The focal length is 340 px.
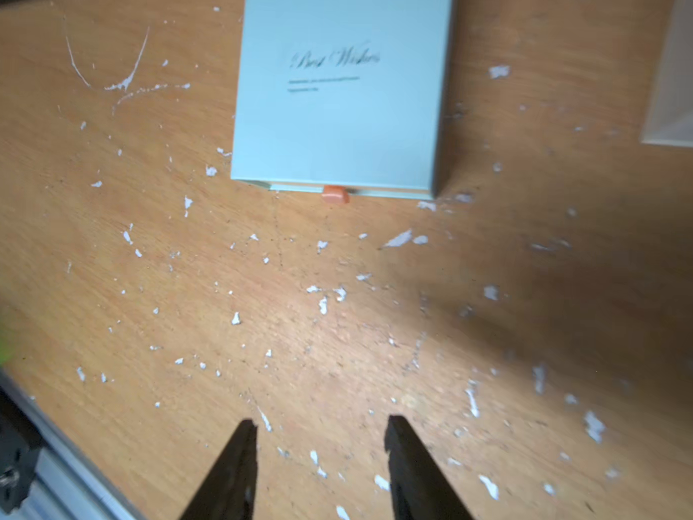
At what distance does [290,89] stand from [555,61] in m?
0.112

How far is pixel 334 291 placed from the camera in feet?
0.589

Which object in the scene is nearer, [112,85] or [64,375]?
[112,85]

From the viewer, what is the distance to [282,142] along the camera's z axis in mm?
148

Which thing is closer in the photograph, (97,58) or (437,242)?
(437,242)

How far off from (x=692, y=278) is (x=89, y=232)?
335 millimetres

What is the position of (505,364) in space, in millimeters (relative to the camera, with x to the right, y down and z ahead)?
(68, 42, 158)

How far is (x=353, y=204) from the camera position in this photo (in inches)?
6.89

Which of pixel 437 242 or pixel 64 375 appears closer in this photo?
pixel 437 242

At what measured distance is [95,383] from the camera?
9.34 inches

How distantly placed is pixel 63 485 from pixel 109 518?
5.3 centimetres

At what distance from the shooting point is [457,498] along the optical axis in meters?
0.073

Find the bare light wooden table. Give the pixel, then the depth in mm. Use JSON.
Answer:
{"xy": [192, 285], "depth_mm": 207}

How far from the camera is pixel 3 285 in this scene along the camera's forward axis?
0.268 metres

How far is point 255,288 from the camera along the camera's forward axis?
19.3 cm

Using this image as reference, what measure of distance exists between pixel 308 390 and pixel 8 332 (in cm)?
28.9

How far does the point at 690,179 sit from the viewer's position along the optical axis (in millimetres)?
138

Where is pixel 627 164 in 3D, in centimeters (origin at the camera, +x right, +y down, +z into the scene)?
(10.8, -3.5, 14.3)
